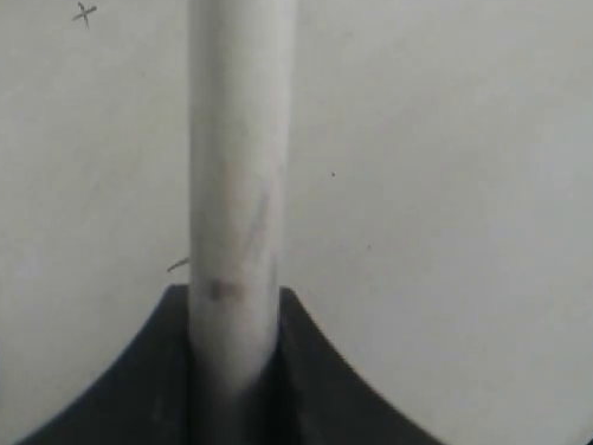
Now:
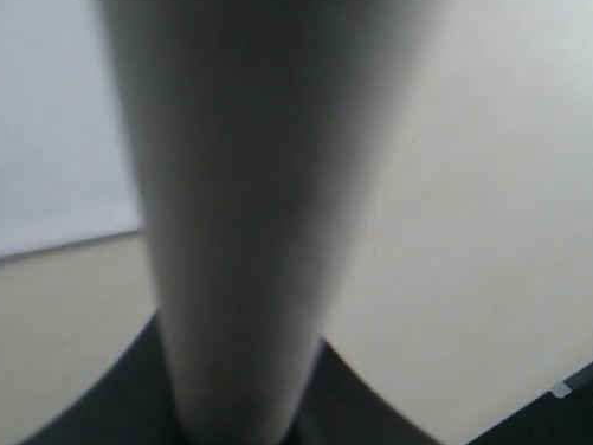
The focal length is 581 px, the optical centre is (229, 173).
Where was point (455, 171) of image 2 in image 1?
[418, 196]
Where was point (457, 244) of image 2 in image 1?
[435, 303]
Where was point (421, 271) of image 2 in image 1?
[386, 356]
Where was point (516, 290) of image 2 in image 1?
[530, 341]
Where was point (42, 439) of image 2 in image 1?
on the gripper
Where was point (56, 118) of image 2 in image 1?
out of view
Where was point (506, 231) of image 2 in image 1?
[507, 264]
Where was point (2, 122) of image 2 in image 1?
out of view
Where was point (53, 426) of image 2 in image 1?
on the gripper
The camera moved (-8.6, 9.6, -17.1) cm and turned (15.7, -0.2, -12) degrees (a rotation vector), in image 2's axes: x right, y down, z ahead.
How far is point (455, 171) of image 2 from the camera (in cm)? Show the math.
In image 1: (418, 196)
Lens distortion: small
Without the rotation = (418, 196) rotated by (-15.7, 0.2, 12) degrees = (405, 403)
Parallax in y = 403 - 171 = 232 px
Pixels from centre = 403 - 173 = 230 px
Depth = (focal length · move down - pixels from centre · move ahead) / parallax = (581 · 9.6 - 230 · (-17.1)) / 232 = (5577.6 - (-3933)) / 232 = 9510.6 / 232 = 41.0 cm
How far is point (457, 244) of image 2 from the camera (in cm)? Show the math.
In image 1: (435, 303)
Lens distortion: small
Without the rotation = (435, 303) rotated by (-15.7, 0.2, 12) degrees = (409, 533)
Parallax in y = 533 - 244 = 289 px
Pixels from centre = 533 - 173 = 360 px
Depth = (focal length · move down - pixels from centre · move ahead) / parallax = (581 · 9.6 - 360 · (-17.1)) / 289 = (5577.6 - (-6156)) / 289 = 11733.6 / 289 = 40.6 cm
